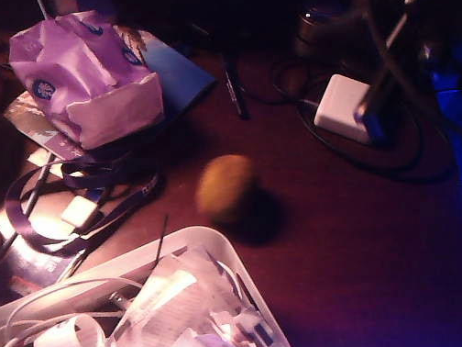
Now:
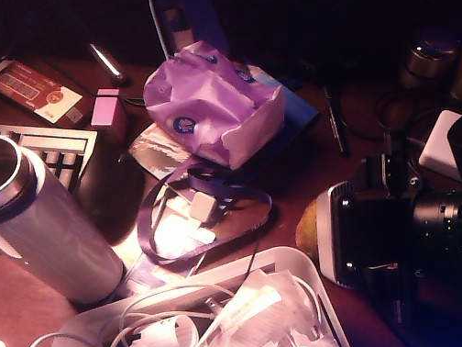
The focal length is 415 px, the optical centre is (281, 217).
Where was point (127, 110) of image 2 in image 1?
[2, 75]
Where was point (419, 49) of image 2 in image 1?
[308, 15]
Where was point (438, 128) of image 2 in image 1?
[330, 90]
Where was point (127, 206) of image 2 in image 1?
[3, 172]
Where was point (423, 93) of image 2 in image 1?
[315, 61]
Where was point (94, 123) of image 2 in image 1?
out of view
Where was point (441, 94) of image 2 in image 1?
[330, 60]
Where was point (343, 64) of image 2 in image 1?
[237, 33]
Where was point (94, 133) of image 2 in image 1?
out of view
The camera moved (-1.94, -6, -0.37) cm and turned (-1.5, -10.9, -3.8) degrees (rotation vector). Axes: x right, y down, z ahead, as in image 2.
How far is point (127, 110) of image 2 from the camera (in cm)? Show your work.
Match in image 1: (2, 75)
Lens distortion: small
Without the rotation = (2, 75) rotated by (1.5, 10.9, 3.8) degrees = (112, 63)
Shift in y = 63 − 110 = -47 px
Pixels from centre = 63 − 217 = -154 px
Depth = (focal length × move down − pixels from centre × move ahead) ÷ shift = (415 × (-6) − (-154) × (-0.37)) ÷ (-47) = (-2490 − 56.98) ÷ (-47) = -2546.98 ÷ (-47) = 54.2 cm
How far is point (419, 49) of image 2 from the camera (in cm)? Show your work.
Match in image 1: (308, 15)
Lens distortion: small
Without the rotation = (308, 15) rotated by (1.5, 10.9, 3.8) degrees = (405, -1)
Shift in y = -1 − 49 = -50 px
Pixels from centre = -1 − 217 = -218 px
Depth = (focal length × move down − pixels from centre × move ahead) ÷ shift = (415 × (-6) − (-218) × (-0.37)) ÷ (-50) = (-2490 − 80.66) ÷ (-50) = -2570.66 ÷ (-50) = 51.4 cm
